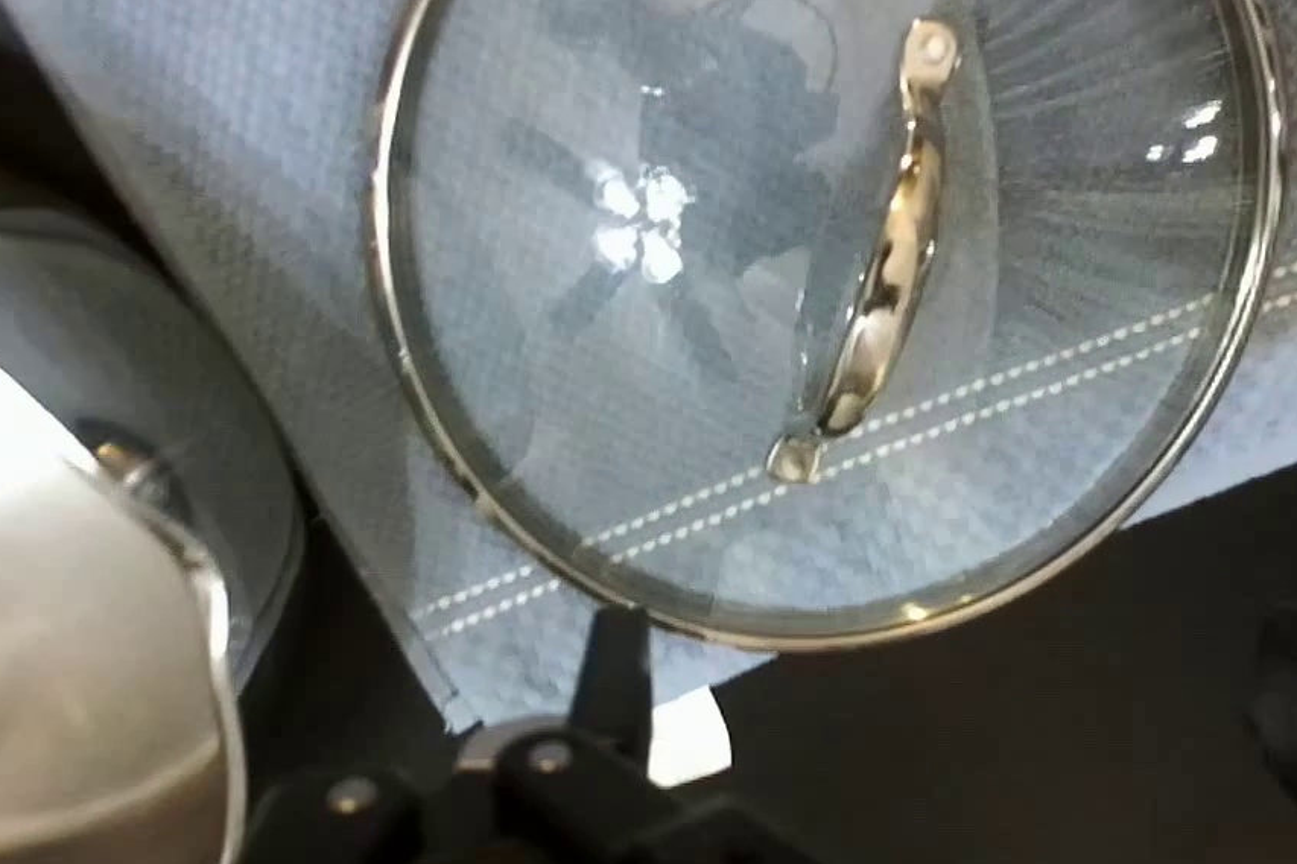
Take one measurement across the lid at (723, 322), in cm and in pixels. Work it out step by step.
Physical span ≈ 24.9 cm
Edges: (388, 322), (1250, 322)
Span in the image = 1250 - 388 = 862 px
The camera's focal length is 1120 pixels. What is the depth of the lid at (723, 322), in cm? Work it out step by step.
Depth = focal length * physical span / span in the image = 1120 * 24.9 / 862 = 32.4 cm
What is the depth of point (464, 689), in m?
0.371
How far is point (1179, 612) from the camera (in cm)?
39.4
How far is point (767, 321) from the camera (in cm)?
32.6
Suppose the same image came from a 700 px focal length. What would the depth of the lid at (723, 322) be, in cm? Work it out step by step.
Depth = focal length * physical span / span in the image = 700 * 24.9 / 862 = 20.2 cm
